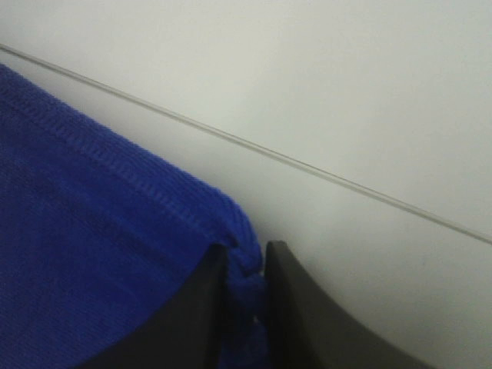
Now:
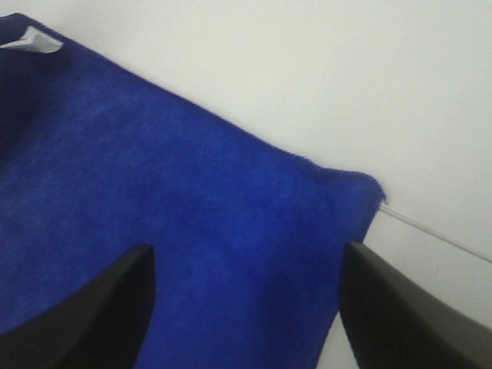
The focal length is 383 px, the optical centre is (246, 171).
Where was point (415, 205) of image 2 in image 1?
[377, 173]
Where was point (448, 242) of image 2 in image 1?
[424, 219]
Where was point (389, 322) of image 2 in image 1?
on the gripper
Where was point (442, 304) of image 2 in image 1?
on the gripper
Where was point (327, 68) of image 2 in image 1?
[254, 11]
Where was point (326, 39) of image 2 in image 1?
out of view
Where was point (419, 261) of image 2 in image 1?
[388, 248]
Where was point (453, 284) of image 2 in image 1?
[436, 276]
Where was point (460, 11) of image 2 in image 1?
out of view
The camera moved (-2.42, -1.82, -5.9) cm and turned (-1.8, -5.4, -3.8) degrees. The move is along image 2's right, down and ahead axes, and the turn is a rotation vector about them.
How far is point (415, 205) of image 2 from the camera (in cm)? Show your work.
Same point in image 1: (377, 173)
Lens distortion: small
Corrected for the turn = (377, 173) rotated by (1.8, 5.4, 3.8) degrees = (419, 171)
Disparity in y = 171 − 205 = -34 px
Pixels from centre = 171 − 171 = 0 px
Depth = (focal length × move down − pixels from centre × move ahead) / disparity = (383 × (-1.82) − 0 × (-5.9)) / (-34) = (-697.06 − 0) / (-34) = -697.06 / (-34) = 20.5 cm
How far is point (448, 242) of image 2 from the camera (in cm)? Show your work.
Same point in image 1: (424, 219)
Lens distortion: small
Corrected for the turn = (424, 219) rotated by (1.8, 5.4, 3.8) degrees = (466, 222)
Disparity in y = 222 − 242 = -20 px
Pixels from centre = 222 − 171 = 51 px
Depth = (focal length × move down − pixels from centre × move ahead) / disparity = (383 × (-1.82) − 51 × (-5.9)) / (-20) = (-697.06 − (-300.9)) / (-20) = -396.16 / (-20) = 19.8 cm
